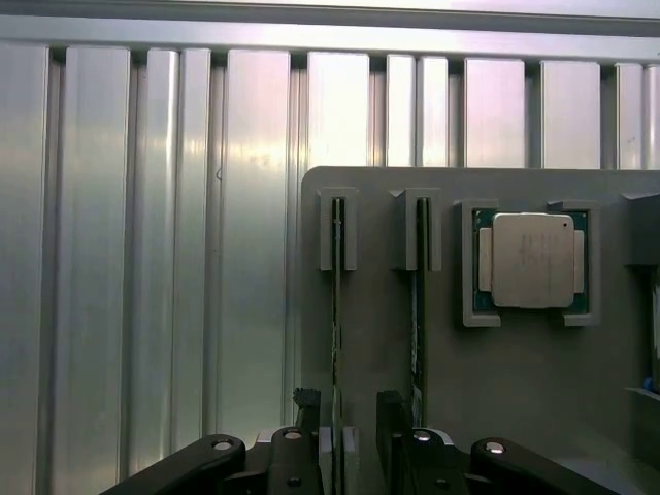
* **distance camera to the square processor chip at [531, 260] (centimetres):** 18
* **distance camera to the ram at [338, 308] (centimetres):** 17
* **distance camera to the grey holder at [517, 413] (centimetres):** 19
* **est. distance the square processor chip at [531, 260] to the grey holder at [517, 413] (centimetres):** 7
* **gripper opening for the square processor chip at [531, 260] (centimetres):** 4
